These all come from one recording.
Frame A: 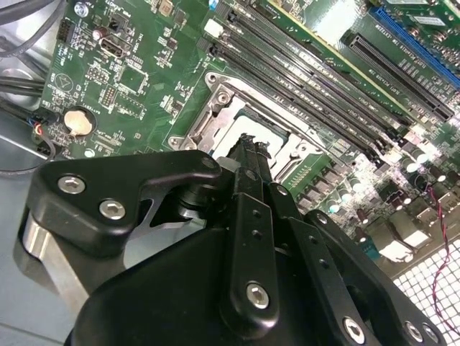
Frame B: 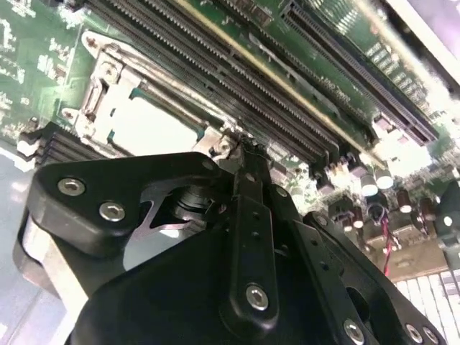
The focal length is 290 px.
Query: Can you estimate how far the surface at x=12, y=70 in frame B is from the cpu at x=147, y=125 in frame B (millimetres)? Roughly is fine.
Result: 80
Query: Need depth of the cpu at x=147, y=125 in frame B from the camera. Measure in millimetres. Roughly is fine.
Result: 153
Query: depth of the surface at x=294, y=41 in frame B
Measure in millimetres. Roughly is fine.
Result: 116
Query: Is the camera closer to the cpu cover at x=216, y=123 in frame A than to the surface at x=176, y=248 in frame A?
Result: no
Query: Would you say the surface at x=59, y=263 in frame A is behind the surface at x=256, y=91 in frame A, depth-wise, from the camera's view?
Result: no
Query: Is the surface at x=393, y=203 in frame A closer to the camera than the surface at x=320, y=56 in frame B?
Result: no
